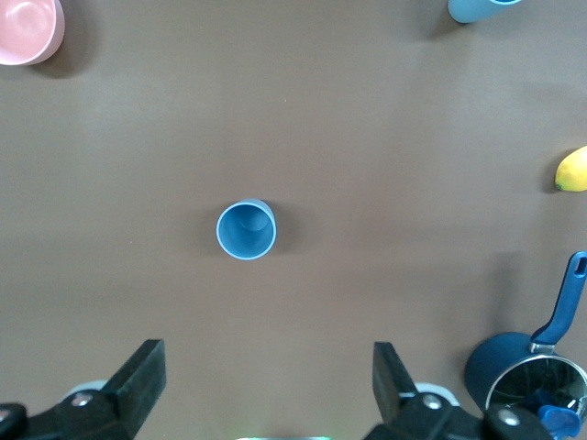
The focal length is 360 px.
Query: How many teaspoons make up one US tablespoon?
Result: One US tablespoon is three teaspoons.
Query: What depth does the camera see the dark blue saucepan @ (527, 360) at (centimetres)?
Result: 53.5 centimetres
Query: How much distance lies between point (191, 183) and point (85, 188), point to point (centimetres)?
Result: 16.7 centimetres
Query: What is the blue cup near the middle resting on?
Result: The blue cup is on a plain grey-brown surface.
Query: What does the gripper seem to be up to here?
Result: It seems to be hovering over scattered kitchen items, perhaps getting ready to pick one up.
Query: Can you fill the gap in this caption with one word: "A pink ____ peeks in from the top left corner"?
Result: Bowl
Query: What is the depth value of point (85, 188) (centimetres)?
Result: 55.5 centimetres
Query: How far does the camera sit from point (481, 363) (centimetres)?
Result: 59.2 centimetres
